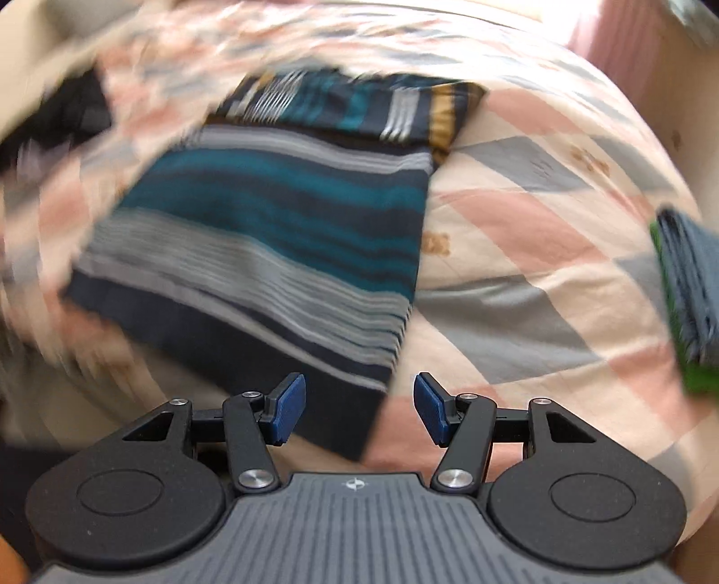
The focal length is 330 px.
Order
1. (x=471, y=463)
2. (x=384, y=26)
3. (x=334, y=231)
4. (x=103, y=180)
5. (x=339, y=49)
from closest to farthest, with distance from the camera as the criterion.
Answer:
1. (x=471, y=463)
2. (x=334, y=231)
3. (x=103, y=180)
4. (x=339, y=49)
5. (x=384, y=26)

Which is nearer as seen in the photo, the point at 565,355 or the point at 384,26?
the point at 565,355

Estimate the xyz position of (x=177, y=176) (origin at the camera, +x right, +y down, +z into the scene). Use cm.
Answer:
(-24.5, -17.6, 38.4)

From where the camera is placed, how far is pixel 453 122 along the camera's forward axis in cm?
42.6

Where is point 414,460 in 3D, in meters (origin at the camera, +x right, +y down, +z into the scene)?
(0.044, 0.122, 0.244)

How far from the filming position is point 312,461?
25.2 centimetres

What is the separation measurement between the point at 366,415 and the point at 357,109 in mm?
450

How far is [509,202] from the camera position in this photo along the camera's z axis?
0.38 meters

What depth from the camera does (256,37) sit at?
2.471 ft

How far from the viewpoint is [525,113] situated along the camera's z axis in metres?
0.46

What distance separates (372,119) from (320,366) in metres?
0.38

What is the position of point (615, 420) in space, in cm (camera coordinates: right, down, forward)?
(25.4, 11.4, 24.7)

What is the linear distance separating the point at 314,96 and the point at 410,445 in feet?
1.74

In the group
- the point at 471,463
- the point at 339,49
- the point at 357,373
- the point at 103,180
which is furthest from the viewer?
the point at 339,49

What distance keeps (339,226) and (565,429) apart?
0.30m

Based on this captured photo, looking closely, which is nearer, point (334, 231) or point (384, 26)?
point (334, 231)

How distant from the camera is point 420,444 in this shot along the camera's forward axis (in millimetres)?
248

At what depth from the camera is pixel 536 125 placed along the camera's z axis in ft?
1.49

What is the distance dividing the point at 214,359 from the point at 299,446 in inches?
4.28

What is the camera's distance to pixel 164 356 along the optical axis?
29.0cm

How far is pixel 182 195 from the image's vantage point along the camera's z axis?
0.36 m

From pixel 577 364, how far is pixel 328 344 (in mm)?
247
